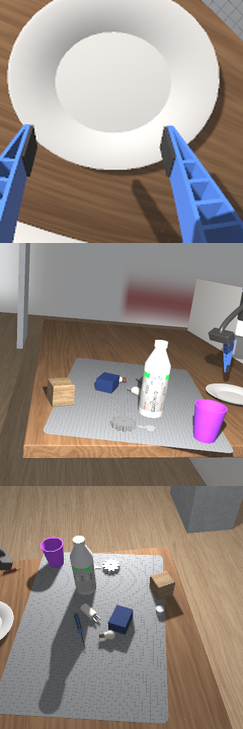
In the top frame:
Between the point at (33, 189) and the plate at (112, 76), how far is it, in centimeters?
Best guess: 16.9 cm.
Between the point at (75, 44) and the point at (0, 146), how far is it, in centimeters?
Best guess: 13.4 cm.
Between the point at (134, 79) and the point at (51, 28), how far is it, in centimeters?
Best guess: 7.0 cm.
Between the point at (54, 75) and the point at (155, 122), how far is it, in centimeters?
Best guess: 8.8 cm.
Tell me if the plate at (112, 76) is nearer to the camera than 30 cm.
Yep
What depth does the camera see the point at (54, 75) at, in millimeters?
The point at (54, 75) sits about 191 mm away.
